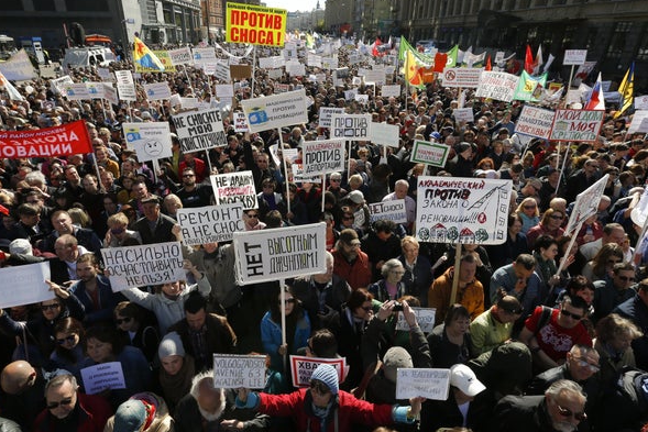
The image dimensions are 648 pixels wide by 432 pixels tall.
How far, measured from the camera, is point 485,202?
4.34 meters

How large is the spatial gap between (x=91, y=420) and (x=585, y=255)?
6.00m

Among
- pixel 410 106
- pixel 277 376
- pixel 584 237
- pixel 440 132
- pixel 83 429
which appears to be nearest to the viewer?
pixel 83 429

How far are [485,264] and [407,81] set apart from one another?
10637 millimetres

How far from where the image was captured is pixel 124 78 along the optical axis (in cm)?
1152

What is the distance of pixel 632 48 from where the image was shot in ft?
88.2

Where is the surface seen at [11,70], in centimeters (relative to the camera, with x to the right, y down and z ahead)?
(-1086, -505, 1316)

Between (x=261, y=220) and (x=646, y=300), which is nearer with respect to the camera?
(x=646, y=300)

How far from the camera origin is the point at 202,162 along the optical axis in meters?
8.69

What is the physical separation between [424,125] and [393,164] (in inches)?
108

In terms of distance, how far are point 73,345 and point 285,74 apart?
23823 millimetres

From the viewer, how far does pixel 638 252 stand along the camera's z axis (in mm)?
5126

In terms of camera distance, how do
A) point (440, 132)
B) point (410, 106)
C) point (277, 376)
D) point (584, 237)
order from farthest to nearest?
point (410, 106), point (440, 132), point (584, 237), point (277, 376)

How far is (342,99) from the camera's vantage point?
1724 centimetres

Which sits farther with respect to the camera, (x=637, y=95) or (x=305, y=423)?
(x=637, y=95)

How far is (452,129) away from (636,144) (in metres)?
4.44

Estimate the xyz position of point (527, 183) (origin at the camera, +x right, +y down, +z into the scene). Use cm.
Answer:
(353, -58, 687)

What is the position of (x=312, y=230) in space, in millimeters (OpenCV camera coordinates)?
(-106, 131, 3687)

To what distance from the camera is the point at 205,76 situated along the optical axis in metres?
22.6

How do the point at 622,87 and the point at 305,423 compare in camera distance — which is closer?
the point at 305,423

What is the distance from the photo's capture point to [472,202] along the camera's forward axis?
14.3 feet

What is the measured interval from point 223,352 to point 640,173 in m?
8.65

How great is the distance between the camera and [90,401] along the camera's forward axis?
9.99ft
